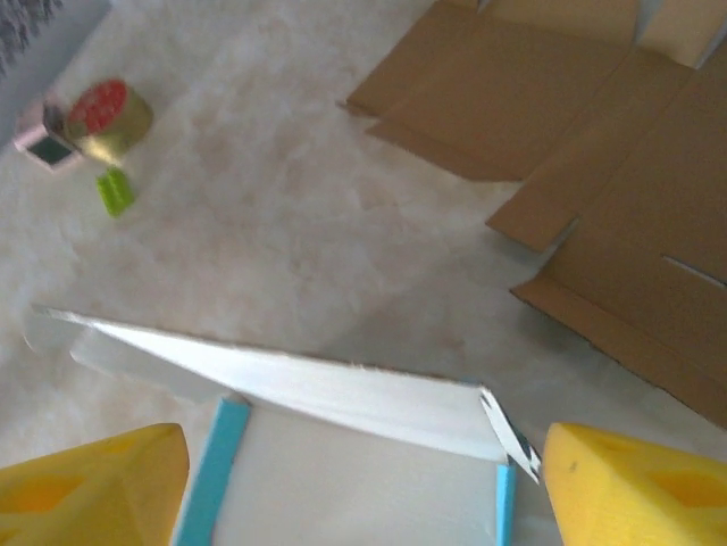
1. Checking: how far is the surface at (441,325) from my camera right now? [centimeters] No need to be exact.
32cm or so.
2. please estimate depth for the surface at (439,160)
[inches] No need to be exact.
Close to 15in.
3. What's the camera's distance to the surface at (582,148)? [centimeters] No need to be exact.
The camera is 33cm from the surface at (582,148).
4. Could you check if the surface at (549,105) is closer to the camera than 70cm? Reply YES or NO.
YES
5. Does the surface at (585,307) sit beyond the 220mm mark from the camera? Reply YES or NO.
YES
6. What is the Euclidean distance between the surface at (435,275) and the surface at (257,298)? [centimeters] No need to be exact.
Around 15cm.
